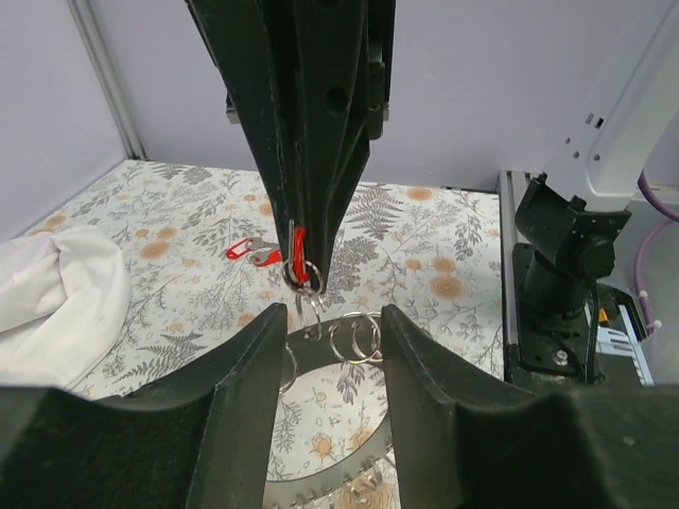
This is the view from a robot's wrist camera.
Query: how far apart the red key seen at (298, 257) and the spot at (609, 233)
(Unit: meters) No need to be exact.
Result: 0.32 m
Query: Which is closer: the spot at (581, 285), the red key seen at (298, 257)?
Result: The red key seen at (298, 257)
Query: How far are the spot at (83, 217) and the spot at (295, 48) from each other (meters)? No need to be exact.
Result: 0.66 m
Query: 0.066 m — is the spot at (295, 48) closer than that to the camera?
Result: No
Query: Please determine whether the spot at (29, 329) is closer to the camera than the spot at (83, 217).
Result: Yes
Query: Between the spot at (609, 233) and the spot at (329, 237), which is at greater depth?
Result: The spot at (609, 233)
